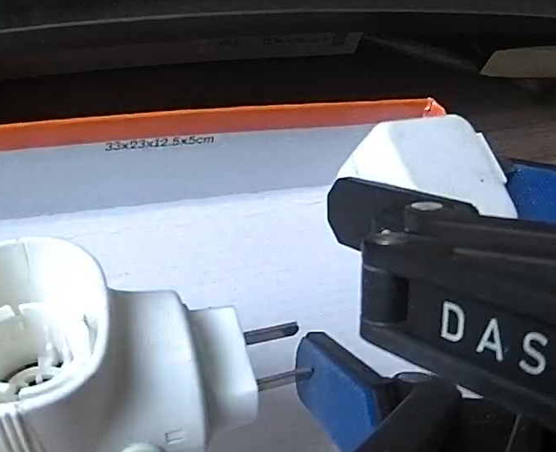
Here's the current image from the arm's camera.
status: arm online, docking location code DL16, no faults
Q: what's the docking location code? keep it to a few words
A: it's DL16
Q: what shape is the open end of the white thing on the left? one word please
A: round
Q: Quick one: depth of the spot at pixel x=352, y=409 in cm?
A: ~12.0 centimetres.
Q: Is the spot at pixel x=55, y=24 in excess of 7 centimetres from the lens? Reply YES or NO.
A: YES.
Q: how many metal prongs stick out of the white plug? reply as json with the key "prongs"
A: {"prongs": 2}
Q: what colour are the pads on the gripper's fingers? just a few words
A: they're blue
